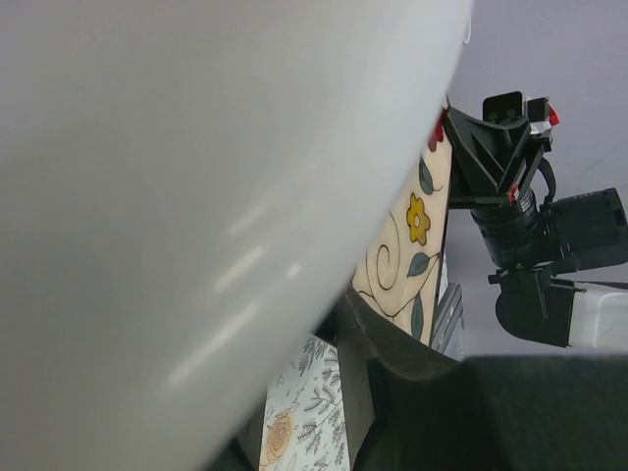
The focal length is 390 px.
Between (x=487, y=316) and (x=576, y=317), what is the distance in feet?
1.13

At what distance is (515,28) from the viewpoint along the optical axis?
1.648 ft

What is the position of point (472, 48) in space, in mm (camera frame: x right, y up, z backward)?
(233, 267, -534)

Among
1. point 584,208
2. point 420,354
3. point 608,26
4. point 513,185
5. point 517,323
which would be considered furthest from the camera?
point 608,26

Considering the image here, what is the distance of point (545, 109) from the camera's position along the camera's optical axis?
1.246 ft

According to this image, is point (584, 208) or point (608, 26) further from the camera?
point (608, 26)

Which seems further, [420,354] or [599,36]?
[599,36]

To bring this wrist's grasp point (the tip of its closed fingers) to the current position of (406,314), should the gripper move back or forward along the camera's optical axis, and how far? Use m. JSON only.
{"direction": "forward", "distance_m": 0.081}

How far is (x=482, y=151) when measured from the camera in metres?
0.32

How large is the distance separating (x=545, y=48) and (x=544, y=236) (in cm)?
28.3

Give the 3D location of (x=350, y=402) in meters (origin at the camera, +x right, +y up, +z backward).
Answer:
(0.010, -0.036, -0.085)

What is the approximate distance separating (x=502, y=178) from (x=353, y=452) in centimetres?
30.5

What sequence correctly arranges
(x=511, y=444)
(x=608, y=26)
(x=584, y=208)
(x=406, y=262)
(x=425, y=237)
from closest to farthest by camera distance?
(x=511, y=444) → (x=406, y=262) → (x=425, y=237) → (x=584, y=208) → (x=608, y=26)

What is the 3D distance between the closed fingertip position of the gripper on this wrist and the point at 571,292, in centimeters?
33.1

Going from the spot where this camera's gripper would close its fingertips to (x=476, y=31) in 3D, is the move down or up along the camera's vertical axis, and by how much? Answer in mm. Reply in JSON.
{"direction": "up", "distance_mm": 303}

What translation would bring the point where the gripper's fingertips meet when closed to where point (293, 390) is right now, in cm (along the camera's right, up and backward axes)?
(-0.7, -8.8, -12.1)

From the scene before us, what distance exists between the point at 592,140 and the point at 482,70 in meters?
0.17

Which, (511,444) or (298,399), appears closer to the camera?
(511,444)

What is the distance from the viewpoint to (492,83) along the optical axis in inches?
21.18

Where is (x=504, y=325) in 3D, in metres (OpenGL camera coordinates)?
(0.205, -0.089, -0.394)

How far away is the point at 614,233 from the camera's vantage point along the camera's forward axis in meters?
0.34

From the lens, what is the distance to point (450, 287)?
2.195 feet

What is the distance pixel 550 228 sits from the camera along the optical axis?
1.220ft

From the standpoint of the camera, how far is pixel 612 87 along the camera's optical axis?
47.6 cm

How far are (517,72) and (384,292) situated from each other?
473mm

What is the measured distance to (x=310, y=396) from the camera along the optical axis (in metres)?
0.29

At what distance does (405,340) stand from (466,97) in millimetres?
568
